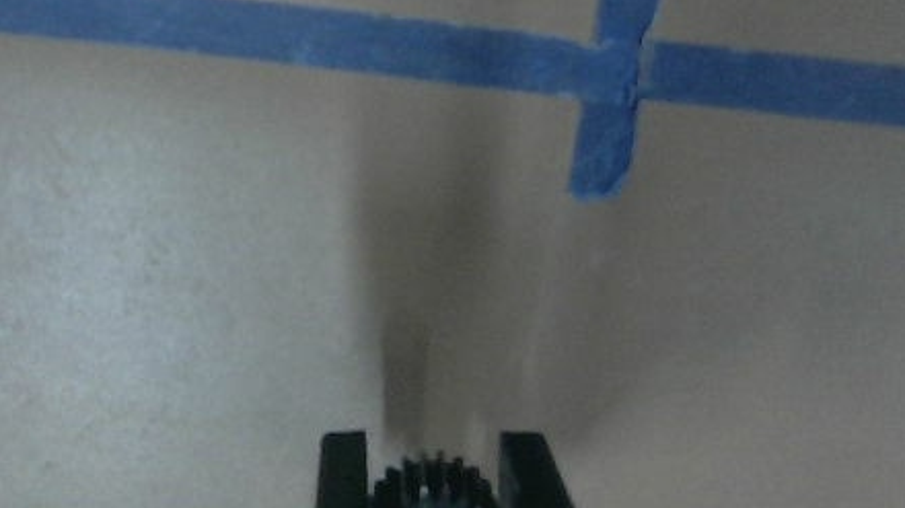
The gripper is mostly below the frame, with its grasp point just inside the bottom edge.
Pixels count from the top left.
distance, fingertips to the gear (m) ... 0.009
